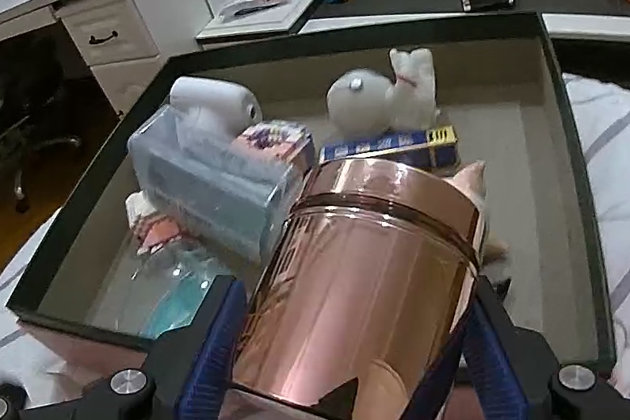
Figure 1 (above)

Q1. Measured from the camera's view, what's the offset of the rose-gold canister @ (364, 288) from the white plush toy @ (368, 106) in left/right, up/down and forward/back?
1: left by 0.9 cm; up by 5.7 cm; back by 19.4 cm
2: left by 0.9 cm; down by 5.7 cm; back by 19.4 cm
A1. 2

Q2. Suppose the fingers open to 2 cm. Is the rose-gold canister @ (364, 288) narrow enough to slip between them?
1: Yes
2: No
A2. 2

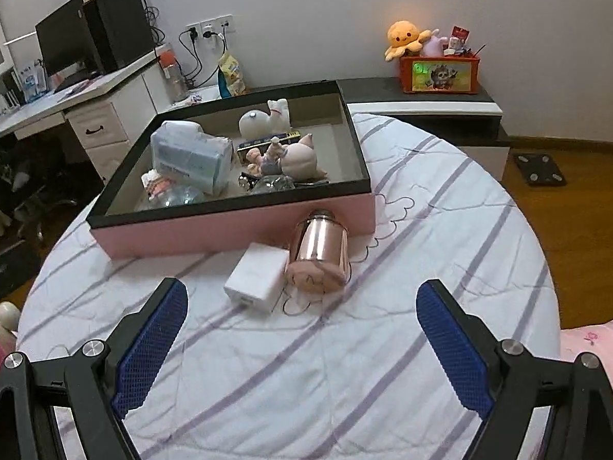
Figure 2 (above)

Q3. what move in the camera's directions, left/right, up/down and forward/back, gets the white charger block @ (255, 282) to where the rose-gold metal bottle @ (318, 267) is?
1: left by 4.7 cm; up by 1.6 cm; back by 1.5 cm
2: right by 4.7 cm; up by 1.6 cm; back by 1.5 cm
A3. 2

